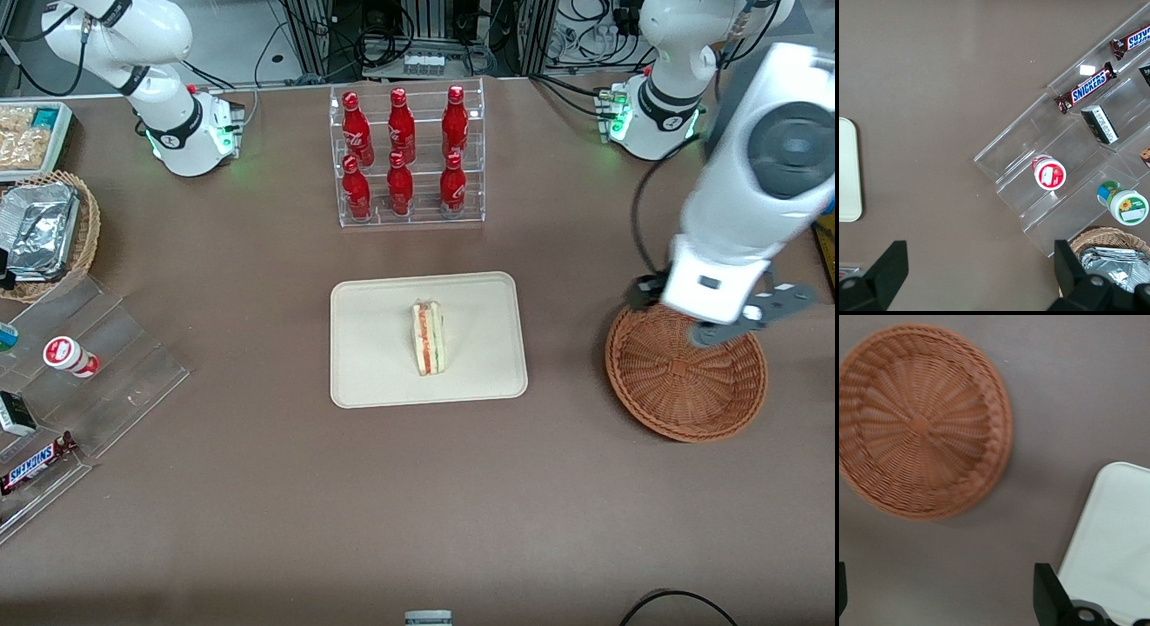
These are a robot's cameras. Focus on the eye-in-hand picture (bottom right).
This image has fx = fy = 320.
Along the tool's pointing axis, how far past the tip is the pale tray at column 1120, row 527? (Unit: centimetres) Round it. 33
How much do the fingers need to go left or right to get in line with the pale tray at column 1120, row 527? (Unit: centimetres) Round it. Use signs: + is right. 26
